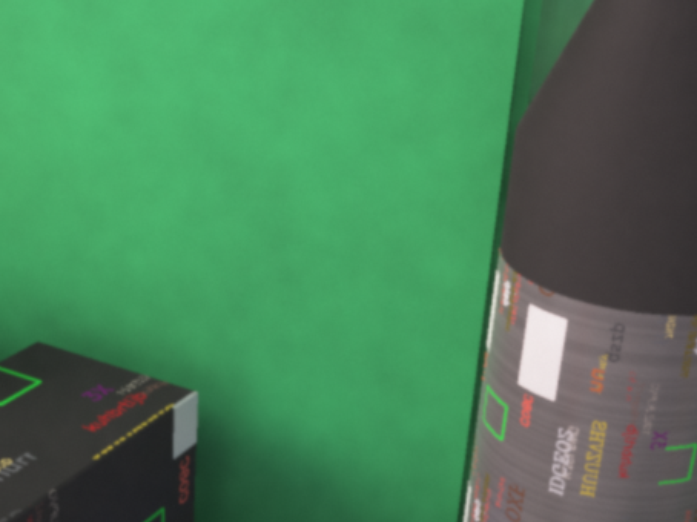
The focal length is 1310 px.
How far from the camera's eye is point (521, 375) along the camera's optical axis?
0.373 m

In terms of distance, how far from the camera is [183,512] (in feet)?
1.502

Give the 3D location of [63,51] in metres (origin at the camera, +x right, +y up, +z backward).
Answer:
(-0.099, 0.073, -0.453)

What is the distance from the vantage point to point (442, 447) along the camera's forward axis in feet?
1.494

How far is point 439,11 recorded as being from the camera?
40.6 cm

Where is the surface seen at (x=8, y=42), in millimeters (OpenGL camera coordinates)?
(-120, 77, -459)

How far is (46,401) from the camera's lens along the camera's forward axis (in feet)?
1.416

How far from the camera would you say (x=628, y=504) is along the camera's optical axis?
370 mm

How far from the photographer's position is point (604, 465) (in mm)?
366

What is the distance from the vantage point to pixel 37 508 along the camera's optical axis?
1.231 feet

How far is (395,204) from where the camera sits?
43.1cm

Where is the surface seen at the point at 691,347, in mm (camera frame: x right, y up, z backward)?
(92, -23, -354)
